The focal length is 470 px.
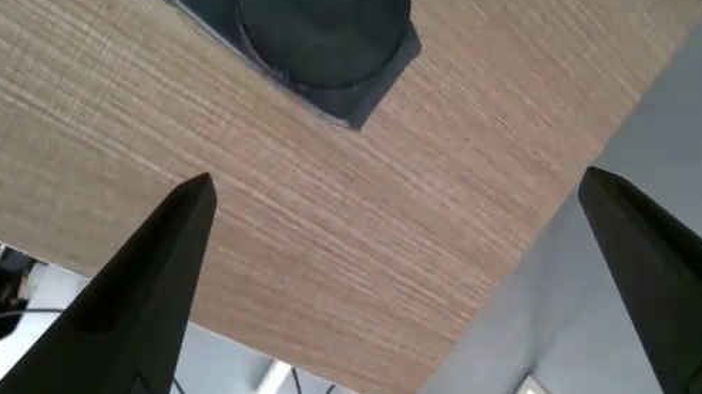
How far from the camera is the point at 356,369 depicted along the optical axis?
0.277 metres

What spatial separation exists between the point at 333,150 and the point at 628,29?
0.563 feet

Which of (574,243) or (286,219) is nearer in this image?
(286,219)

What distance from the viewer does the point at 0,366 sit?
70.2 centimetres

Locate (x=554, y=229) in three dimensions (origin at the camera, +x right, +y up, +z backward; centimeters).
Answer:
(54.7, -8.7, -123.5)

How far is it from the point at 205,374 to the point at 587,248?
1047 millimetres

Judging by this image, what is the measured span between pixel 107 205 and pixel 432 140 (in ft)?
0.522

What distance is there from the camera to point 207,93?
0.209 metres

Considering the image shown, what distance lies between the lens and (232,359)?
1.052 metres

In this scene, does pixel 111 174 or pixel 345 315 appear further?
pixel 345 315

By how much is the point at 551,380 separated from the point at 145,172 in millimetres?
1479

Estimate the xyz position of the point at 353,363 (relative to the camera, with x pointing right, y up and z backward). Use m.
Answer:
(0.002, -0.099, -0.275)

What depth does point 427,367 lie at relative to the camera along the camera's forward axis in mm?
293

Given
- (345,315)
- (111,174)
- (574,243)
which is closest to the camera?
(111,174)

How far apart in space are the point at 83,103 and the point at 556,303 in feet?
4.432

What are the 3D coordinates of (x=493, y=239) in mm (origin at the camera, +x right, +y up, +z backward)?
(84, -25, -272)

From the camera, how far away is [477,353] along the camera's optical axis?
1.271 m

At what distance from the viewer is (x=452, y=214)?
0.848 ft

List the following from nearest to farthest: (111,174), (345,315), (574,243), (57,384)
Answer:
1. (57,384)
2. (111,174)
3. (345,315)
4. (574,243)

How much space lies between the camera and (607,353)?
1413 millimetres

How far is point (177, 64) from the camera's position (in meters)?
0.202

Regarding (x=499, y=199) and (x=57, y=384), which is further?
(x=499, y=199)

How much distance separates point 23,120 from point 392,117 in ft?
0.530
